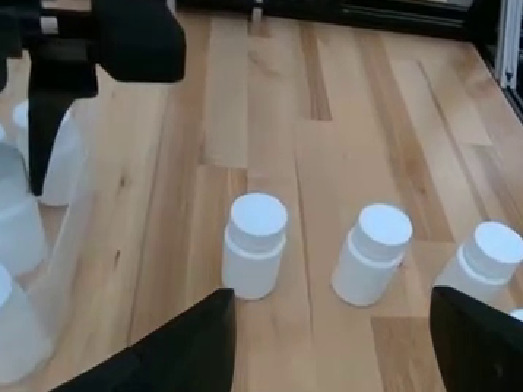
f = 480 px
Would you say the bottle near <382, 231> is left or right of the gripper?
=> right
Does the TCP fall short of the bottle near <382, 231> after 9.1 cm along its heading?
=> yes
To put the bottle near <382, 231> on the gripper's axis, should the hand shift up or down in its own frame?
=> down
